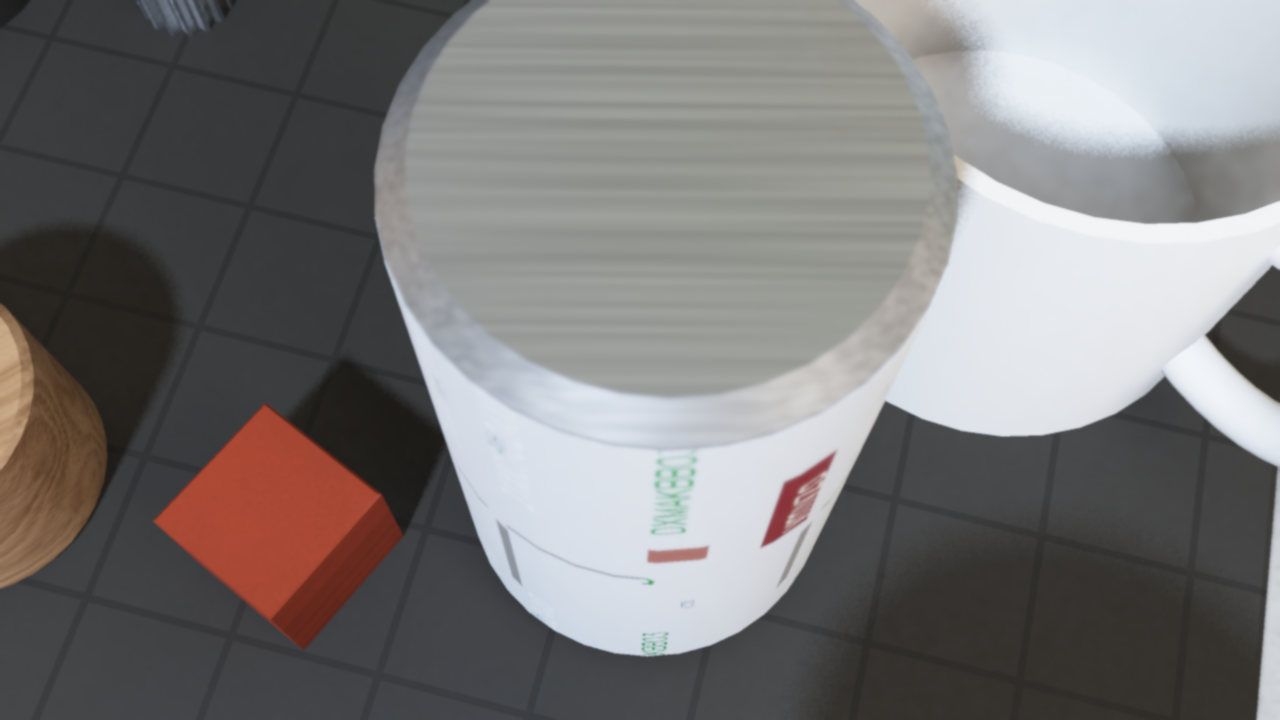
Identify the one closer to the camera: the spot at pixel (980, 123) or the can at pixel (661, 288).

The can at pixel (661, 288)

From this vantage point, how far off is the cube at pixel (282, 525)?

0.235 metres

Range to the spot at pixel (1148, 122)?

0.295 metres

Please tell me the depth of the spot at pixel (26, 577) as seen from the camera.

0.258 metres

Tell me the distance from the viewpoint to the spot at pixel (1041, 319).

0.223 metres

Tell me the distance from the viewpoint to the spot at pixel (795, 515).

0.188 metres

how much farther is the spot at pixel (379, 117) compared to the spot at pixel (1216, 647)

0.041 metres

